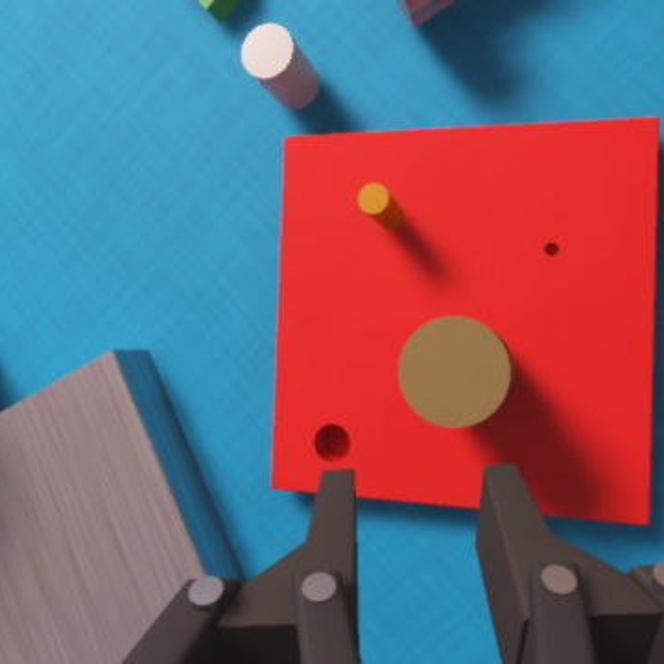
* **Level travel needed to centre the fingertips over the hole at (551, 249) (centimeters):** 6.5
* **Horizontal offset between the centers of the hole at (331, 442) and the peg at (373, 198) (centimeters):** 7.5
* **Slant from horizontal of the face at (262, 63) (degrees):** 0
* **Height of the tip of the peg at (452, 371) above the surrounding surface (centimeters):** 4.5
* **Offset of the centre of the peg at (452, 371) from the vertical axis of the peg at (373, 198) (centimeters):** 5.4
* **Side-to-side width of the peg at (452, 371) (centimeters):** 2.7
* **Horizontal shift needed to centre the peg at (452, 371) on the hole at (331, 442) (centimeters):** 5.0
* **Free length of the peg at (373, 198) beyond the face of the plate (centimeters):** 2.4
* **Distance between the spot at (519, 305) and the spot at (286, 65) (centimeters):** 10.3
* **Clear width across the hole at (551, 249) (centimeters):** 0.4
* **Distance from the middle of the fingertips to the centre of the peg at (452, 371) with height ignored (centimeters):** 2.4
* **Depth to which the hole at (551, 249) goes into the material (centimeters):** 0.3
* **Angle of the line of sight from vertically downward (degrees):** 17
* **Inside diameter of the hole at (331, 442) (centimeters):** 1.2
